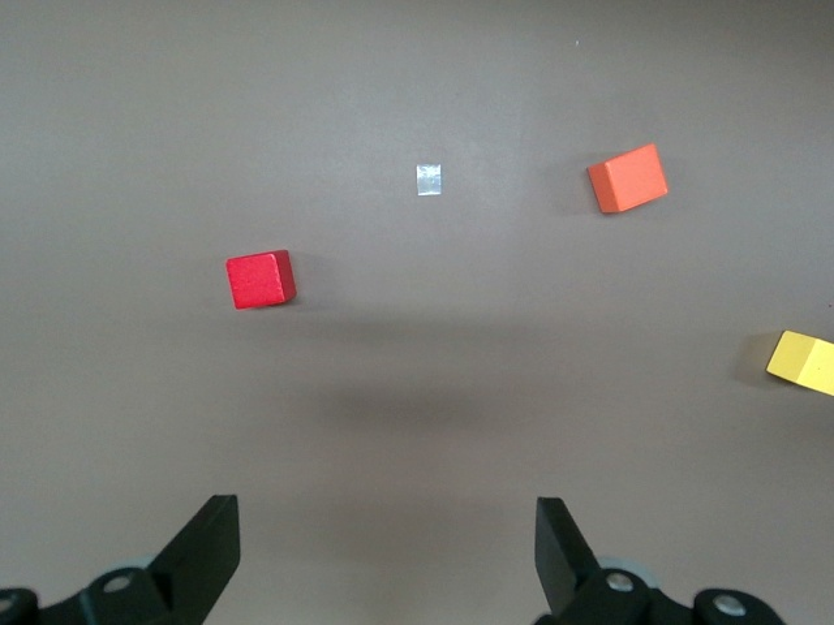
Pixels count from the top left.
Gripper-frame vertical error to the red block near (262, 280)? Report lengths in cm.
7.0 up

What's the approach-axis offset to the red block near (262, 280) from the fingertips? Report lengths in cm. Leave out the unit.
31.5

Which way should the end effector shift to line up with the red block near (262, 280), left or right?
left

